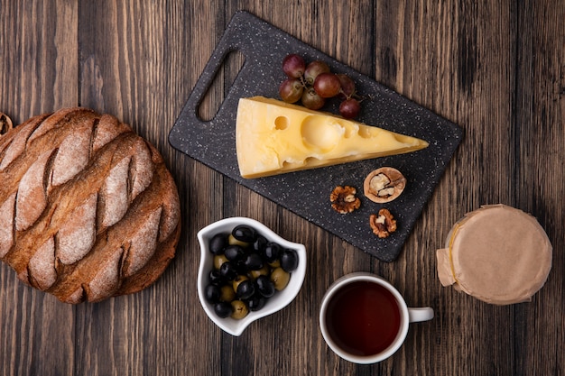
- the white ceramic bowl aperture needed (mm): 102
- the brown paper lid aperture needed (mm): 91
- the cup of tea aperture needed (mm): 86
- the bunch of grapes major axis length (mm): 81
